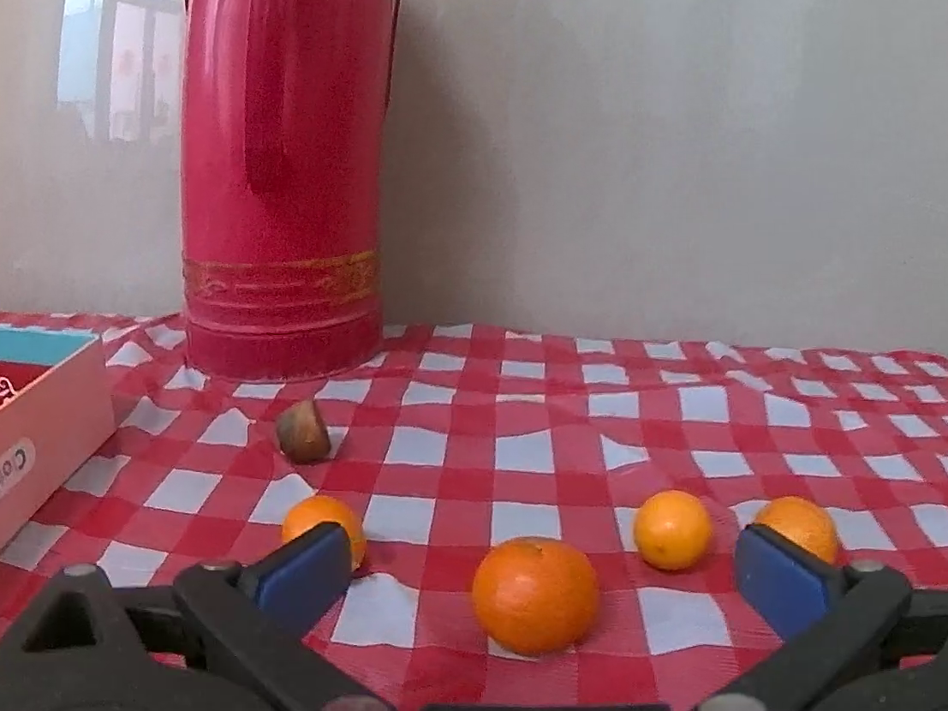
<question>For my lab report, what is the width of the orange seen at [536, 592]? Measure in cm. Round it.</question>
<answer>4 centimetres</answer>
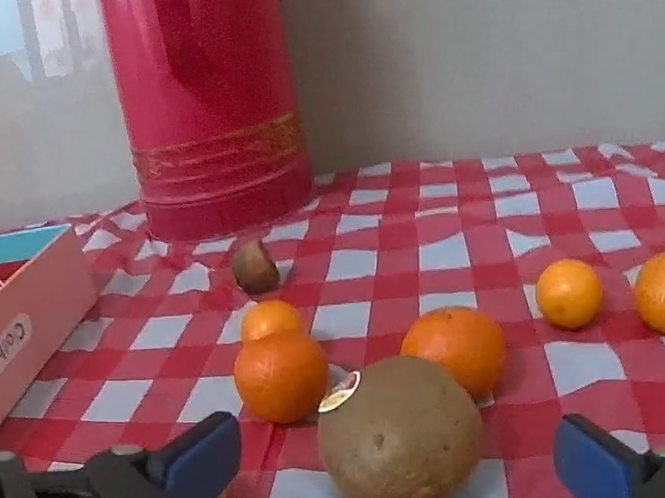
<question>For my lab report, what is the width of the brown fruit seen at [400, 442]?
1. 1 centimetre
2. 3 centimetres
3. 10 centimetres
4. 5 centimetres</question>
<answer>4</answer>
